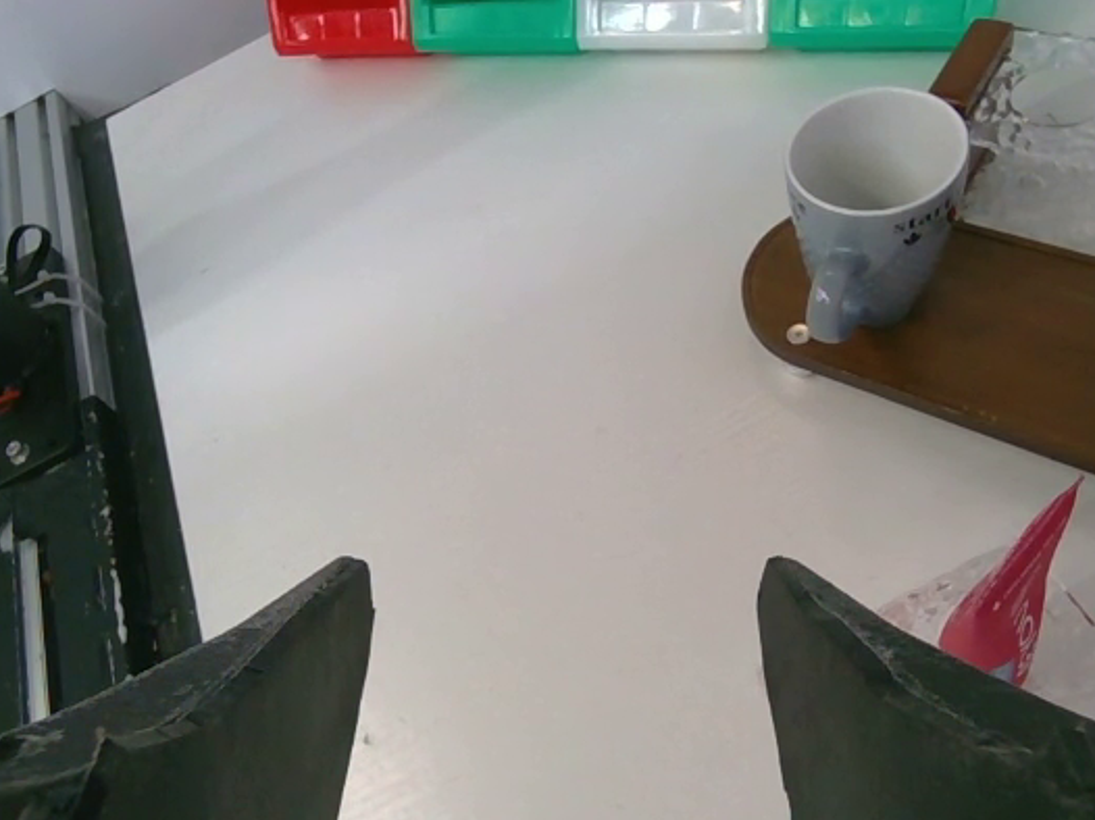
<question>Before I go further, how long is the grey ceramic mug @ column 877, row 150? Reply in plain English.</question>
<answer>The overall length of the grey ceramic mug @ column 877, row 150 works out to 9.8 cm.</answer>
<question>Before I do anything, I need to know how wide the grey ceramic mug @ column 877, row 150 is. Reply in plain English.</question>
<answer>The real-world width of the grey ceramic mug @ column 877, row 150 is close to 6.1 cm.</answer>
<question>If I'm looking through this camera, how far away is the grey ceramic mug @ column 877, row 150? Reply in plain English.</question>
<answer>Measured from the camera, the grey ceramic mug @ column 877, row 150 is 37.3 cm away.</answer>
